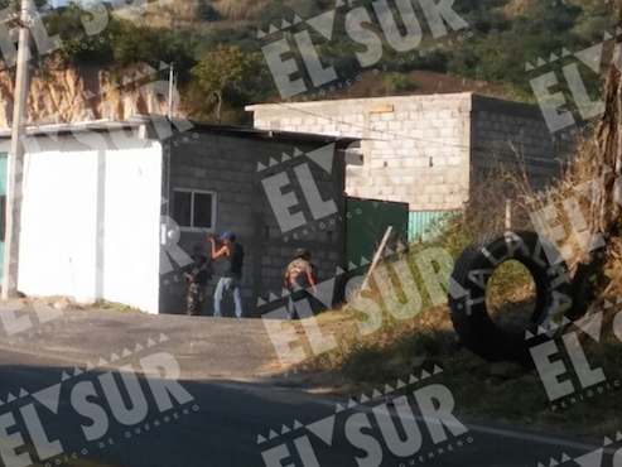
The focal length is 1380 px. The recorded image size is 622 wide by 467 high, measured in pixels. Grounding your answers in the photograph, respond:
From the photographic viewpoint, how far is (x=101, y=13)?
4977cm

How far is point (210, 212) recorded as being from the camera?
25.9m

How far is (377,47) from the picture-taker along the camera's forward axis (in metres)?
58.4

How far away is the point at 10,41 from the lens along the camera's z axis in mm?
39451

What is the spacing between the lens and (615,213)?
1549 cm

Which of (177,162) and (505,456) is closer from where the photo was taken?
(505,456)

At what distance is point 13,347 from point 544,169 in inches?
744

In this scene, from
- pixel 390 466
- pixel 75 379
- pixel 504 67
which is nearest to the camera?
pixel 390 466

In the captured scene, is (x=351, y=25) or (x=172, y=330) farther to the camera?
(x=351, y=25)

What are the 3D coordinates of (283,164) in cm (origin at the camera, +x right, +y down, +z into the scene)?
(-55, -135, 2718)

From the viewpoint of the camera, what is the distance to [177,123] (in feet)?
82.4

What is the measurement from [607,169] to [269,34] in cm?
5091

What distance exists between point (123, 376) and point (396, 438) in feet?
14.7

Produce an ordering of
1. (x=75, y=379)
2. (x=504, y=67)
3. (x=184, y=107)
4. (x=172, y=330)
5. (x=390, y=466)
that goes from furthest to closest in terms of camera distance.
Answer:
1. (x=504, y=67)
2. (x=184, y=107)
3. (x=172, y=330)
4. (x=75, y=379)
5. (x=390, y=466)

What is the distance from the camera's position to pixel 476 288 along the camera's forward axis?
1355 centimetres

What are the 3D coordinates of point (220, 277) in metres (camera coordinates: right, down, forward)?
(-1.65, 0.79, 25.09)

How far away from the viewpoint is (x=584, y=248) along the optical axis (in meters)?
15.5

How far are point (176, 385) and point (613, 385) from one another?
4.58 metres

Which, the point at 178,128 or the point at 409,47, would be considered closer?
the point at 178,128

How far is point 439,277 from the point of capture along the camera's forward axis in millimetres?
17970

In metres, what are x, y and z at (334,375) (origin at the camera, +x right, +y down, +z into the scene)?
(0.27, 1.61, 15.63)

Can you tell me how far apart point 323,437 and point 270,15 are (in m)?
66.8

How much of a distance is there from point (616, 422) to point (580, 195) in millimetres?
4630
